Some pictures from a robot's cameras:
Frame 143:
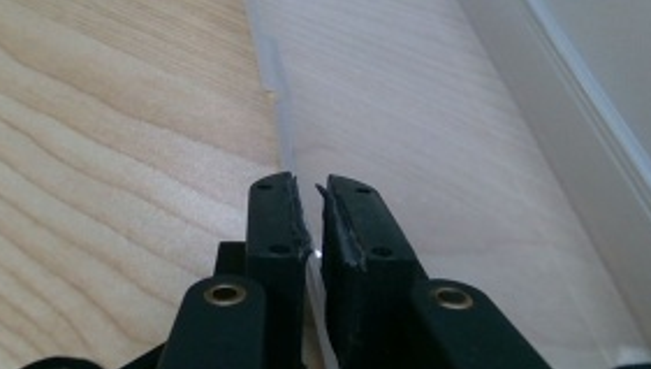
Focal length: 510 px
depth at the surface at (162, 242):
117 mm
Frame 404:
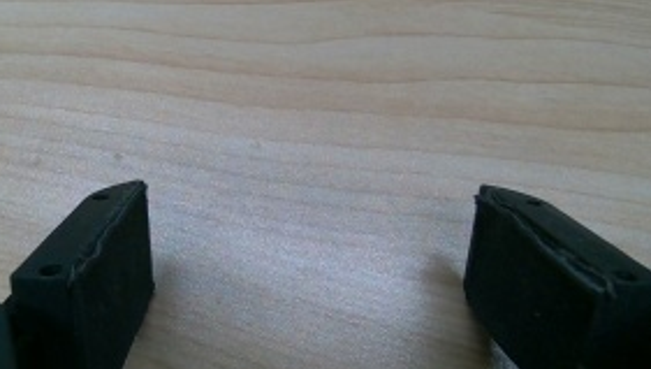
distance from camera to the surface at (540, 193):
124 mm
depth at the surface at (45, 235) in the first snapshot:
116 mm
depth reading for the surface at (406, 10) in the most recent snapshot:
151 mm
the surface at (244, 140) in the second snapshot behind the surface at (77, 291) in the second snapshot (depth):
64 mm
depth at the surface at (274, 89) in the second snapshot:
131 mm
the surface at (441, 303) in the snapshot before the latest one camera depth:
72 mm
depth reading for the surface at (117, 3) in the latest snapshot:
142 mm
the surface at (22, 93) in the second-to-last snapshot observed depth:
139 mm
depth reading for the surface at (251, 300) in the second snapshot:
102 mm
